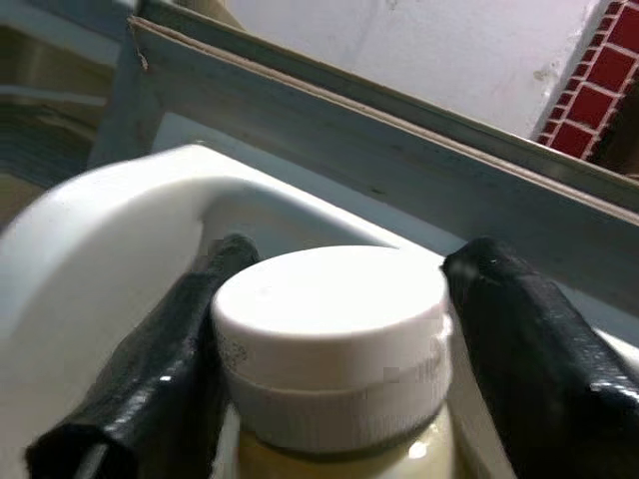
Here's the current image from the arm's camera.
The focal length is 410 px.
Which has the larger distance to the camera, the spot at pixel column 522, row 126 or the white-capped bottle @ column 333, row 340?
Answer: spot at pixel column 522, row 126
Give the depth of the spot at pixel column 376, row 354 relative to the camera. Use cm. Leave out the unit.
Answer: 5.7
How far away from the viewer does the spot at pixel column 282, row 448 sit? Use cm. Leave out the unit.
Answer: 6.1
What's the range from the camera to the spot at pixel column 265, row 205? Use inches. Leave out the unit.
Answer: 4.2
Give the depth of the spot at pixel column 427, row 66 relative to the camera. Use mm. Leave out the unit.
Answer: 599
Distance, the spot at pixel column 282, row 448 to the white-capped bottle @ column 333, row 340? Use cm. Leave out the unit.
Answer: 2.0
